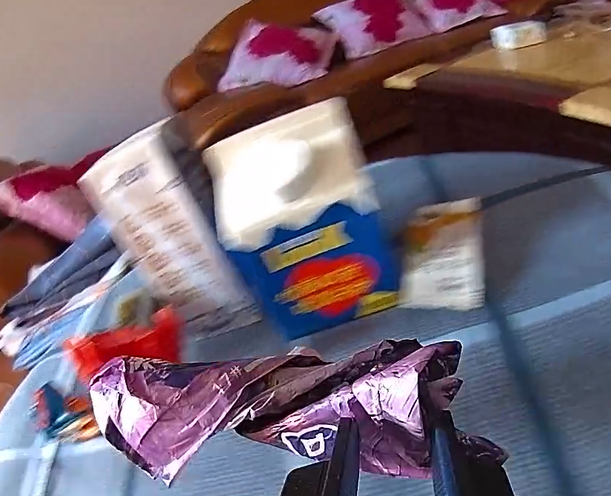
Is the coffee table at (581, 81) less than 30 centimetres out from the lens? No
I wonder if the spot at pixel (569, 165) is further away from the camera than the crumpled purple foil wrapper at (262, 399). Yes
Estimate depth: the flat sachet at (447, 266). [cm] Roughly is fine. 23 centimetres
